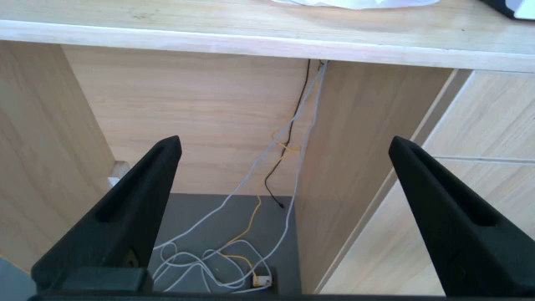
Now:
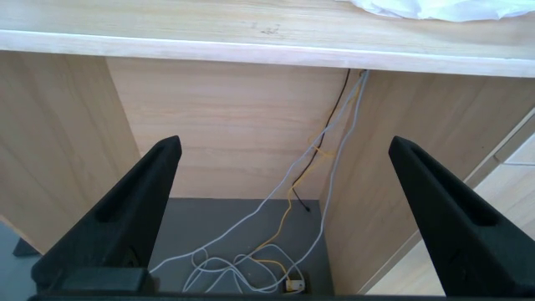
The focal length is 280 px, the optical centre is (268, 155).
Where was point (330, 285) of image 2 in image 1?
[298, 281]
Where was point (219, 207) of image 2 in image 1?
[192, 202]
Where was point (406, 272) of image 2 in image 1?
[355, 267]
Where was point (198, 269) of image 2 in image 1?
[166, 263]
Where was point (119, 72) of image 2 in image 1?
[79, 63]
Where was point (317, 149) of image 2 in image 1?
[283, 144]
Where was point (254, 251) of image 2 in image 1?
[224, 246]
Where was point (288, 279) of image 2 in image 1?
[255, 275]
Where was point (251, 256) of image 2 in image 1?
[220, 251]
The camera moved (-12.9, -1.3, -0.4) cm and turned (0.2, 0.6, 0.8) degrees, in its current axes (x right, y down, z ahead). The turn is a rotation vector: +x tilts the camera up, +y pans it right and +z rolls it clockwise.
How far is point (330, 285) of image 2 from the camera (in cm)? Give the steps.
In image 1: (298, 281)
Lens distortion: small
Corrected for the turn = (298, 281) rotated by (-0.2, -0.6, -0.8) degrees = (297, 282)
Parallax in x = 297 - 330 = -33 px
Pixels from centre = 297 - 268 = 29 px
Depth = (focal length × move right - pixels from centre × move ahead) / parallax = (280 × (-12.9) - 29 × (-0.4)) / (-33) = (-3612 - (-11.6)) / (-33) = -3600.4 / (-33) = 109.1 cm
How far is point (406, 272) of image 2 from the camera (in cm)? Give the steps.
In image 1: (355, 267)
Lens distortion: small
Corrected for the turn = (355, 267) rotated by (-0.2, -0.6, -0.8) degrees = (353, 267)
Parallax in x = 353 - 406 = -53 px
Pixels from centre = 353 - 268 = 85 px
Depth = (focal length × move right - pixels from centre × move ahead) / parallax = (280 × (-12.9) - 85 × (-0.4)) / (-53) = (-3612 - (-34)) / (-53) = -3578 / (-53) = 67.5 cm
